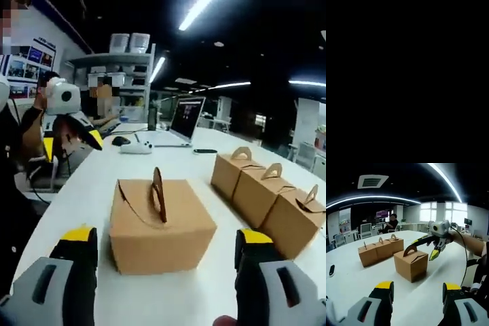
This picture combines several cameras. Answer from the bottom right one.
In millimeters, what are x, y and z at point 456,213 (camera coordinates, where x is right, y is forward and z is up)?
(2976, 3395, 2012)

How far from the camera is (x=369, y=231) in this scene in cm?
237.6

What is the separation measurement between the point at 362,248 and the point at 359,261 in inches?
4.08

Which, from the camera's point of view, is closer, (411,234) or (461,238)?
(461,238)

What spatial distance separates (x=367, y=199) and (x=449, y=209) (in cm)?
523.9

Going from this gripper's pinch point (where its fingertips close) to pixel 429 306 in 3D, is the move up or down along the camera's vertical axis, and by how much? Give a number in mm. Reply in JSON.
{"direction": "down", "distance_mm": 109}

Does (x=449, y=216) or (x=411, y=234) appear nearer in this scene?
(x=411, y=234)

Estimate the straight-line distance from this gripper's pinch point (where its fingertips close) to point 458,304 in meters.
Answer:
0.090

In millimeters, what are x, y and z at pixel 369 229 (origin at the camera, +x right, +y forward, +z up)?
(-1399, 2361, 585)

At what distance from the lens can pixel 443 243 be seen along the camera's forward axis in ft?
0.886

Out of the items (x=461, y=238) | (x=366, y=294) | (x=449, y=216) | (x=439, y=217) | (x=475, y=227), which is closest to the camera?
(x=366, y=294)

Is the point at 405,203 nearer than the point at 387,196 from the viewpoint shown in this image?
No

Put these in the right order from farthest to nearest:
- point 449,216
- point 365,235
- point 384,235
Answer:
point 449,216
point 365,235
point 384,235

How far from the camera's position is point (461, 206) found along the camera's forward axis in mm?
3012

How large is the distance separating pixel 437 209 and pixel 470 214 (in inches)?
87.19

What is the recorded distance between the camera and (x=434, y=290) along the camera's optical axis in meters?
0.187

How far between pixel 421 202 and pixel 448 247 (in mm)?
5399

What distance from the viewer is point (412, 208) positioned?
216.93 inches

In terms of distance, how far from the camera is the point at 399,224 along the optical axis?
12.352 ft

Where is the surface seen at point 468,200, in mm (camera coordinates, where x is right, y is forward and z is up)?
(3287, 2378, 2690)

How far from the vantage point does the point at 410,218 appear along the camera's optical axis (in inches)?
229.45

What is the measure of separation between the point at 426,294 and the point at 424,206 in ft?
18.580

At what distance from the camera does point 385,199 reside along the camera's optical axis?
4.015 metres

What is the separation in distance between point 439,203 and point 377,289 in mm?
5313

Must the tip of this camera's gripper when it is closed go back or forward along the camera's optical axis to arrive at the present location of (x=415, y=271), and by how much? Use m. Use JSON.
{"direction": "forward", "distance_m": 0.106}

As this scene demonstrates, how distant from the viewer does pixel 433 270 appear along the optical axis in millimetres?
289

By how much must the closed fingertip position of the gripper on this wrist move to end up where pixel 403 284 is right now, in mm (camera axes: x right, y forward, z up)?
(-31, 106, -78)
